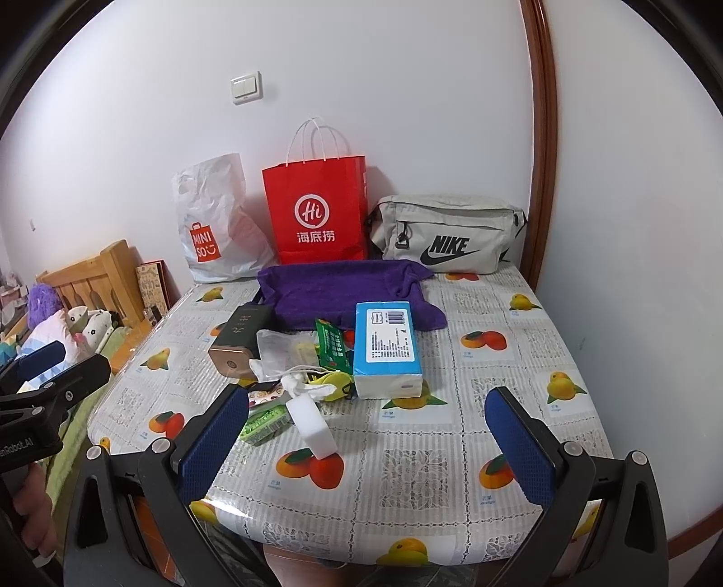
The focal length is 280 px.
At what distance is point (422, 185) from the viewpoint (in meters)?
0.69

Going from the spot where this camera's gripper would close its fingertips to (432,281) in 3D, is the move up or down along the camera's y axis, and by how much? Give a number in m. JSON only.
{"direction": "up", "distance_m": 0.096}

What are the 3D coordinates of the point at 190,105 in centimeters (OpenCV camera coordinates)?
(-53.4, -60.8, 54.2)

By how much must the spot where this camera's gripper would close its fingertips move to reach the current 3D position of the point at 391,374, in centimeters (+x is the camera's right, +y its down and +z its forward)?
(2.9, 4.8, 21.4)

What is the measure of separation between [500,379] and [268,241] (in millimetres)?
670

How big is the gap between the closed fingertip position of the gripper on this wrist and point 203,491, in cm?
8.8

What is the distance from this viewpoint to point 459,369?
0.41 metres

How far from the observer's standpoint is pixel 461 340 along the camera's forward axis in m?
0.46

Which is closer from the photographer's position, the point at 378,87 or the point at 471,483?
the point at 471,483

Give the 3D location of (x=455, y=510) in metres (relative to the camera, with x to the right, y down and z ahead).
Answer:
(0.097, 0.224, 0.234)

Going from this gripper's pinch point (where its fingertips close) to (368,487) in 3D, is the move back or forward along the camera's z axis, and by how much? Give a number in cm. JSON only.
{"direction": "forward", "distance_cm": 14.0}

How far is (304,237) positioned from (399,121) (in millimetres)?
389

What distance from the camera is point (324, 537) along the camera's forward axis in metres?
0.22

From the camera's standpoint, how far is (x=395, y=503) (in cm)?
25.1

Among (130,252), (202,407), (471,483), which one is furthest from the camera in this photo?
(130,252)

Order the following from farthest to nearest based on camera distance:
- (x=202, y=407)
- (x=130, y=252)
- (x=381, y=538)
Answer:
(x=130, y=252) > (x=202, y=407) > (x=381, y=538)

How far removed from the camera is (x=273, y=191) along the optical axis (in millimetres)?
599

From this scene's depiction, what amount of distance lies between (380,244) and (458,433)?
0.49 m

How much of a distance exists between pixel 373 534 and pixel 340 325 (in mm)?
346

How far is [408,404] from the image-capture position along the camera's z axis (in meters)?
0.36

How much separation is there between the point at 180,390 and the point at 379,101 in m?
0.77

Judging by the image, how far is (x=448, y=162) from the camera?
0.65 meters

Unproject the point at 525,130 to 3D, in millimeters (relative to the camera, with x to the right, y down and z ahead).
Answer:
(438, -490, 561)

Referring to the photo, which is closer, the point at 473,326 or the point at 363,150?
the point at 473,326

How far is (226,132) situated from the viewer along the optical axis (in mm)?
605

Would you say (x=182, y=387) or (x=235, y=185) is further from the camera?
(x=235, y=185)

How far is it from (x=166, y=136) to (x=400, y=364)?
3.135 feet
